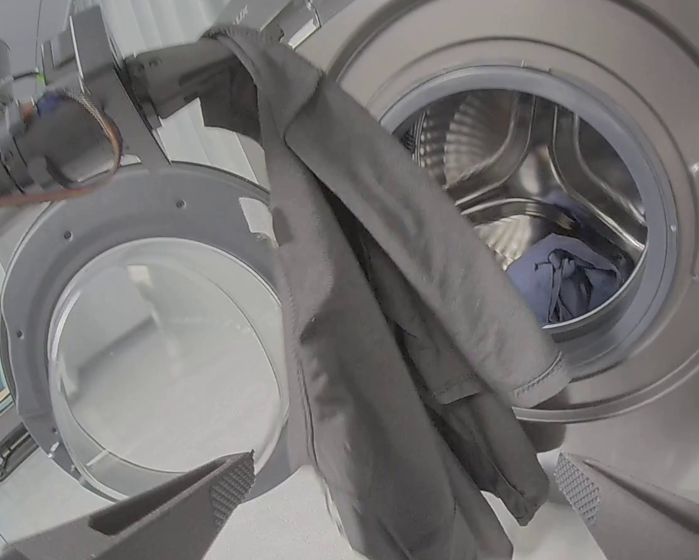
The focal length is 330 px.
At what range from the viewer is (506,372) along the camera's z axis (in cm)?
18.1

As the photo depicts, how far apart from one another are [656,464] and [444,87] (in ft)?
1.548

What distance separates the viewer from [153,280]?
0.337 m

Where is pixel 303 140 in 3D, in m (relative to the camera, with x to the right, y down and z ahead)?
(-0.024, -0.069, 0.157)

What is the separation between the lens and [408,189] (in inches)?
6.28

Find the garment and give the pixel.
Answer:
(385, 313)

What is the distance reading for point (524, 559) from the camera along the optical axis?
1.153 ft

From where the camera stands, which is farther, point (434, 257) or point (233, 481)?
point (434, 257)

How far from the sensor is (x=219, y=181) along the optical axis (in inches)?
13.46

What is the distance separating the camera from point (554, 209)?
1.560ft

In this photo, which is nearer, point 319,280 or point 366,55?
point 319,280

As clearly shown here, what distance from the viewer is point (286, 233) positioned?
0.526 ft

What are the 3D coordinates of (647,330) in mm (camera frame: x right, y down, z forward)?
(256, 43, 211)

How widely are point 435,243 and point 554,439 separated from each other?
13.71 inches

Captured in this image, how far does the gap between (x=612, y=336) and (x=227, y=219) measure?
16.06 inches

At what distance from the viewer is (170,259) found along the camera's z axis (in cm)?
33.9

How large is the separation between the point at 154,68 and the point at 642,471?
0.596 m

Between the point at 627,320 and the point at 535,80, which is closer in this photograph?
the point at 535,80
